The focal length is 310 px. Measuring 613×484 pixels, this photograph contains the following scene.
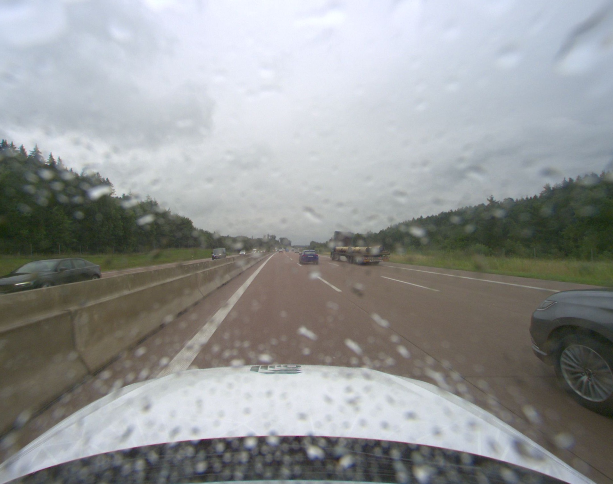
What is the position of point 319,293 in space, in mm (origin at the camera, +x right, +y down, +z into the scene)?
(391, 1752, 10627)

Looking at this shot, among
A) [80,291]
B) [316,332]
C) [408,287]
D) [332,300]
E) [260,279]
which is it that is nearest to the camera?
[316,332]

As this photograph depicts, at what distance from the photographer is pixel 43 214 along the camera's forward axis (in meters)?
41.0

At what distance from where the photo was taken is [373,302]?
9.01 metres

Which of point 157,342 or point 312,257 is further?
point 312,257

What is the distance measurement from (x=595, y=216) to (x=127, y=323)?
5274 centimetres

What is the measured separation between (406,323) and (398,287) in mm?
6233

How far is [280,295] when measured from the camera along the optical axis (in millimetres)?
10177

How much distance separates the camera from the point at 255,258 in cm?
3552

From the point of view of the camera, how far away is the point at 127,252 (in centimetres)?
6516

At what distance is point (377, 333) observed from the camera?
19.3 ft

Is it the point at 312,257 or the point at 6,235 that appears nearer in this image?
the point at 312,257

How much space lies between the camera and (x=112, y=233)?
59.0 metres

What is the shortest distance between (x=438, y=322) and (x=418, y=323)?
414mm

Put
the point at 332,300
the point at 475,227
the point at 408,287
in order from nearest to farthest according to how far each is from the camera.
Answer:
the point at 332,300
the point at 408,287
the point at 475,227

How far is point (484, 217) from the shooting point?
69.6 meters

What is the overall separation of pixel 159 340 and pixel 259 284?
858cm

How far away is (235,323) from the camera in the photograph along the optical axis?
6.28 metres

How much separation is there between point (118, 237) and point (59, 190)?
16.6 metres

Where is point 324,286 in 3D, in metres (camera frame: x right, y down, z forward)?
(0.67, 1.81, 12.91)

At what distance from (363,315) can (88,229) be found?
62.8 meters

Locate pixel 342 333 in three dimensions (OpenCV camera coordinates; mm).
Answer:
(626, 1637, 5689)

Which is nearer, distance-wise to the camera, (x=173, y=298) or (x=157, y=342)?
(x=157, y=342)
